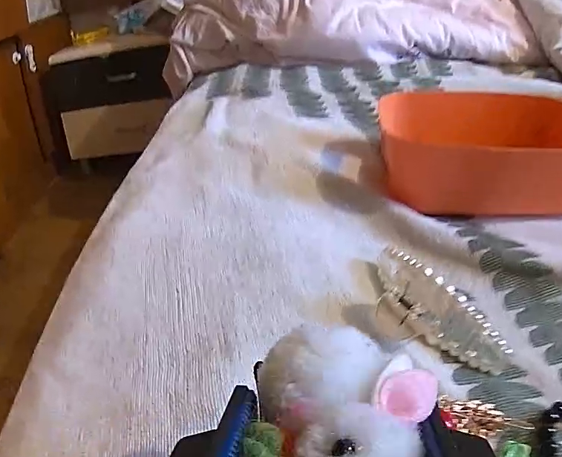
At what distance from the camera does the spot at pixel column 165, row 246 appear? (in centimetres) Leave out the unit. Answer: 33.7
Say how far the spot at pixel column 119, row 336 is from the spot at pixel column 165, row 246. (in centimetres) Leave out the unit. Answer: 9.0
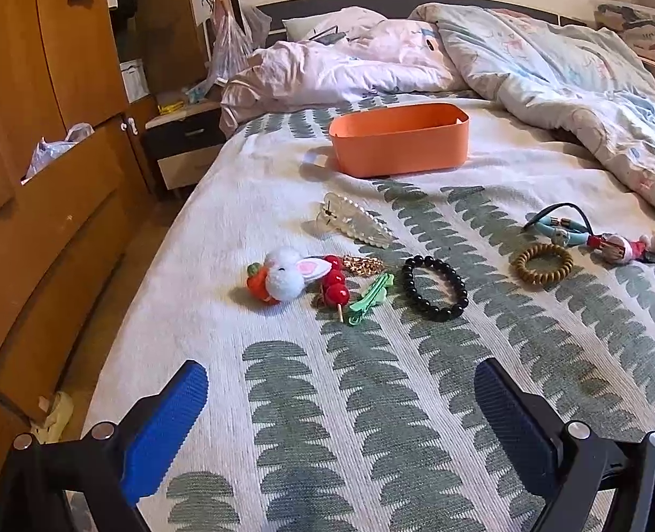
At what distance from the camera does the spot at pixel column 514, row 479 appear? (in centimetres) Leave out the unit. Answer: 13.7
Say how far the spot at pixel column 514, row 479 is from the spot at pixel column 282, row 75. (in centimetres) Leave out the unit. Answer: 95.7
